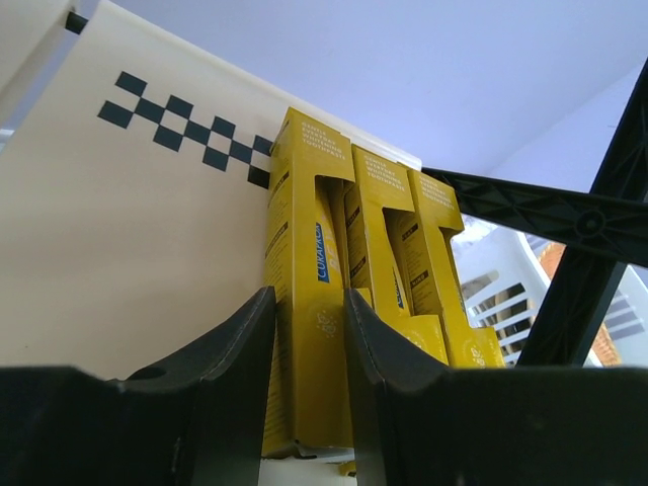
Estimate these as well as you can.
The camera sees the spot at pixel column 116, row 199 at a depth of 16.0 centimetres.
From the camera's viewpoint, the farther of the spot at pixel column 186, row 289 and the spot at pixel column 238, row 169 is the spot at pixel column 238, row 169.
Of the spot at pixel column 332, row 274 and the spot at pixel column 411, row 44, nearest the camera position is the spot at pixel column 332, row 274.
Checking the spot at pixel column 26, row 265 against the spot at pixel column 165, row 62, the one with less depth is the spot at pixel column 26, row 265.
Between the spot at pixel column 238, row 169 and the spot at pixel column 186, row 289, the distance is 7.7 centimetres.
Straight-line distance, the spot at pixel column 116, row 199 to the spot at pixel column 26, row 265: 4.2 centimetres.
